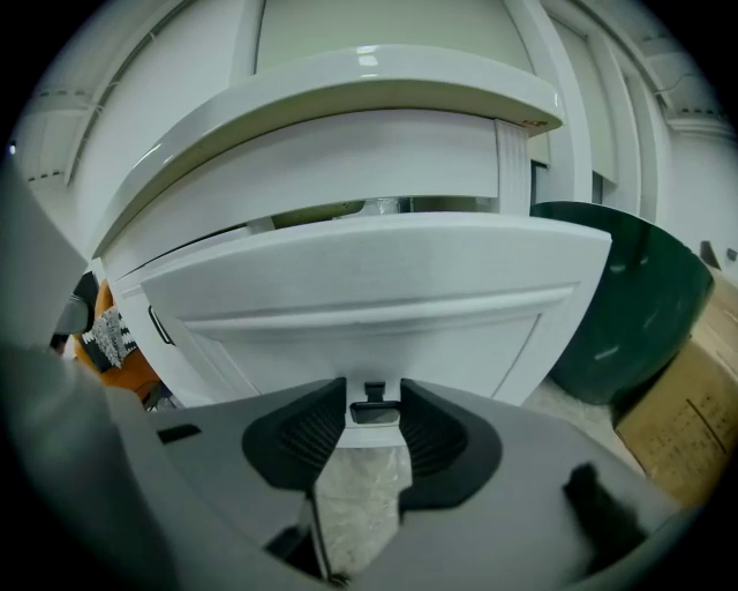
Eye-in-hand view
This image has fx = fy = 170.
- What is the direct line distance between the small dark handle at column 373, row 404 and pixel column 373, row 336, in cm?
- 5.3 centimeters
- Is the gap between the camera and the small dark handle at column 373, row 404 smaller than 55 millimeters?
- nope
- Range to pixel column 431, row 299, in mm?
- 73 millimeters
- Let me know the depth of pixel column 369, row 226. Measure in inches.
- 2.4 inches
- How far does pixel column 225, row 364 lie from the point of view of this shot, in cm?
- 9.8 centimeters
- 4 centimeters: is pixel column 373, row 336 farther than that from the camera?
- yep
